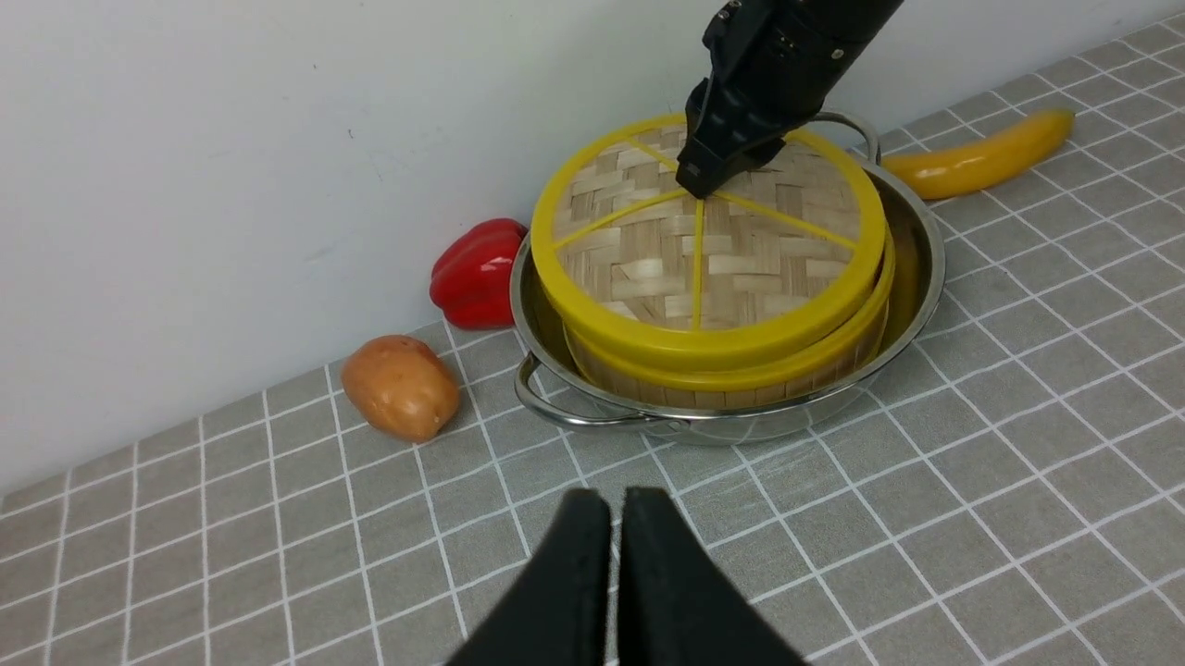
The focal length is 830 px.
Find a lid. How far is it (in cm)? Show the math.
Pixel: (709, 283)
Edge pixels: (532, 224), (878, 267)
Size in the image = √((878 - 532)² + (267 - 224)²) = 349 px
True size ≈ 21.3 cm
Depth = focal length × true size / size in the image = 830 × 21.3 / 349 = 50.7 cm
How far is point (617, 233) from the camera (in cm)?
51.6
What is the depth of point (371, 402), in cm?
53.9
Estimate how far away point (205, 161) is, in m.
0.506
